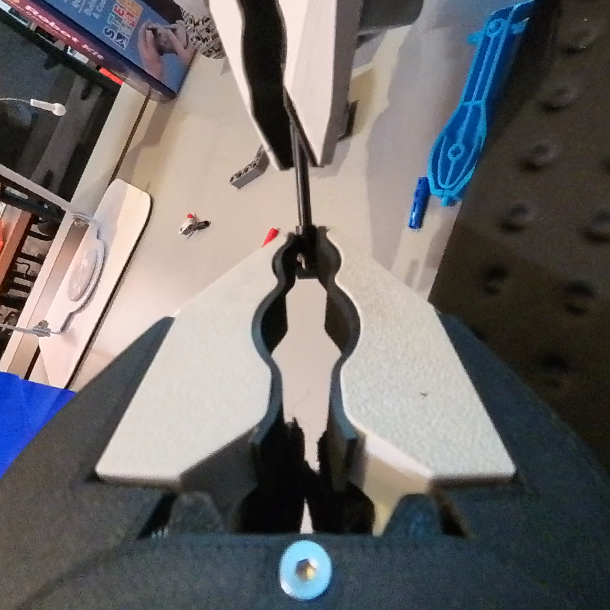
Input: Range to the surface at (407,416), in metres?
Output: 0.073 m
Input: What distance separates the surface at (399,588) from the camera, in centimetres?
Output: 5.0 cm
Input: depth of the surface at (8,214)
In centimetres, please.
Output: 174.0 cm
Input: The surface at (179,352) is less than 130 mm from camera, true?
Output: yep
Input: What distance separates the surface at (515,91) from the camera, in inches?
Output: 5.9 in
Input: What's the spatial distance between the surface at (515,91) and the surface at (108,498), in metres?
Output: 0.173 m
